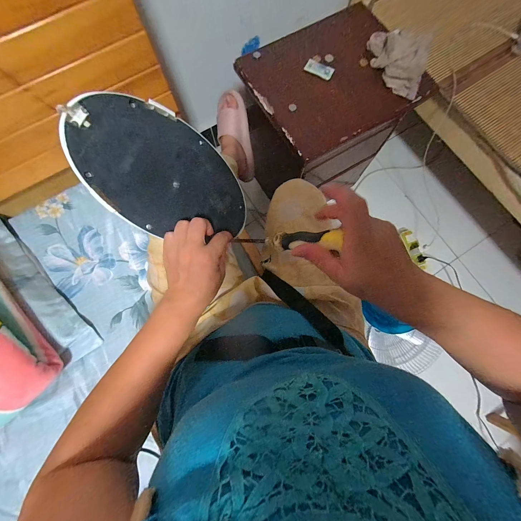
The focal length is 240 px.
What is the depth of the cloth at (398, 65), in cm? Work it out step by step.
Opposite edges: (401, 29), (401, 97)
Physical size ≈ 15.6 cm
Size in pixels = 97 - 29 = 68 px
Depth = focal length * physical size / size in pixels = 240 * 15.6 / 68 = 55.1 cm
